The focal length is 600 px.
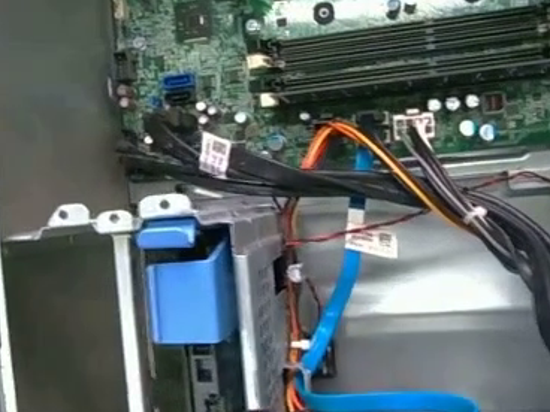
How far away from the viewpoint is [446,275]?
328 mm

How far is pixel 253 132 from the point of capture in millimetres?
324

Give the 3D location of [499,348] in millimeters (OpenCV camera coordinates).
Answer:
(121, 77, 323)

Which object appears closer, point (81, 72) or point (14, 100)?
point (14, 100)

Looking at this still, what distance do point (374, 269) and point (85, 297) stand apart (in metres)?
0.156

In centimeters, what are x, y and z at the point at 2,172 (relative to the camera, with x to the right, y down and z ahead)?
(-9.3, -1.2, 19.8)

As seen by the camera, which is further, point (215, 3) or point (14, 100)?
point (215, 3)

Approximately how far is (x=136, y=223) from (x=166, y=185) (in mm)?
156

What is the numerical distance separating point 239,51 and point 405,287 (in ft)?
0.521

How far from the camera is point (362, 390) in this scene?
13.43 inches

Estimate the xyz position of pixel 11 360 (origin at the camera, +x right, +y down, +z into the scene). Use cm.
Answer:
(-8.7, 5.1, 19.1)

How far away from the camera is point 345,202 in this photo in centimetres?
33.0

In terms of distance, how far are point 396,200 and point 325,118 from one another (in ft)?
0.194

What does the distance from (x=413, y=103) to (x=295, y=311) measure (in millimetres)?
122

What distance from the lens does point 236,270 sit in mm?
195

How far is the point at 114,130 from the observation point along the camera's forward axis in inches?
12.88

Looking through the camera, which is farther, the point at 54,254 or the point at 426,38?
the point at 426,38

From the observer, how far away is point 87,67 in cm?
29.8

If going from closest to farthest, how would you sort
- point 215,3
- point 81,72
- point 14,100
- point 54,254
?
point 14,100 → point 54,254 → point 81,72 → point 215,3

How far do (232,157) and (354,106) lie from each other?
8.7cm

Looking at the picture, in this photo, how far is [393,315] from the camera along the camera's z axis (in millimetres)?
333

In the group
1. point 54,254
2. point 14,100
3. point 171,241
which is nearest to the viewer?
point 171,241

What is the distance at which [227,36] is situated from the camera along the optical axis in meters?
0.327
